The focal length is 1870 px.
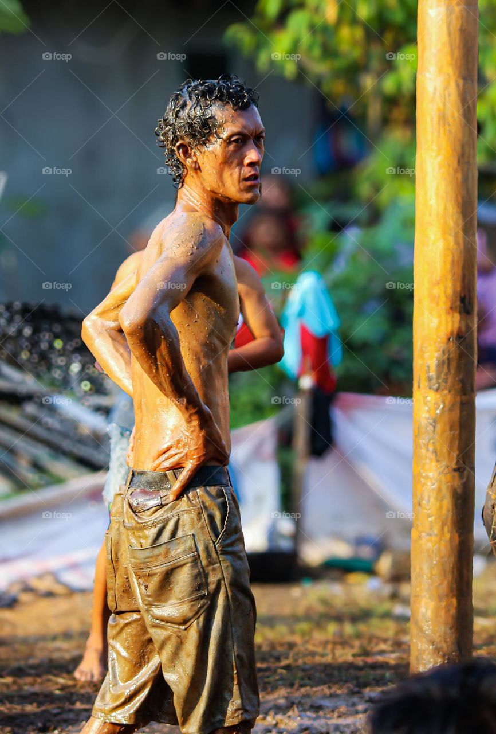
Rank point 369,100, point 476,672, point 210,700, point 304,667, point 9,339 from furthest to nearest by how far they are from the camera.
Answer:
point 369,100 → point 9,339 → point 304,667 → point 210,700 → point 476,672

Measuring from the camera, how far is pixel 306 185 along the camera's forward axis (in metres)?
21.1

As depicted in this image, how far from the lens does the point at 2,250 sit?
58.9ft

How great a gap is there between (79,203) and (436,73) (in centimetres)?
1399

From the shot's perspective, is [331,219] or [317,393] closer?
[317,393]

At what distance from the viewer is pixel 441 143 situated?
629cm

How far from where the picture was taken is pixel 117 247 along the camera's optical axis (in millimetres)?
20484

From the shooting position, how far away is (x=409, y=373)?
15.8 meters

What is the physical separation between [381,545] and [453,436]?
8.22 metres

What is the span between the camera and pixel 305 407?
14.2 metres

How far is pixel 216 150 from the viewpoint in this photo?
18.5ft

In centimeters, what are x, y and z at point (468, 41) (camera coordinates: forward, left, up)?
(630, -74, 109)

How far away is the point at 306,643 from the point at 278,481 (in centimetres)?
424

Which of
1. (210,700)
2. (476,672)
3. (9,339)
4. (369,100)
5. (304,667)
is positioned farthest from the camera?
(369,100)

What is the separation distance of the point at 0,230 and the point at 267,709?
11667 millimetres

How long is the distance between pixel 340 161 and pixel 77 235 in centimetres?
340

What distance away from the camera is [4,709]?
26.1ft

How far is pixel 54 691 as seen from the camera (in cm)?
847

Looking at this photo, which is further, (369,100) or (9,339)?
(369,100)

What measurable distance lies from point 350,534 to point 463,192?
8491 mm

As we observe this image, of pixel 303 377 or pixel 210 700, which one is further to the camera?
pixel 303 377

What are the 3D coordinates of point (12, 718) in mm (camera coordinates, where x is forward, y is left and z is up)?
(7723, 970, -1447)

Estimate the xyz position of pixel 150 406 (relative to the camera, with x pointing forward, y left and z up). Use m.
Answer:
(5.57, 0.29, -0.12)
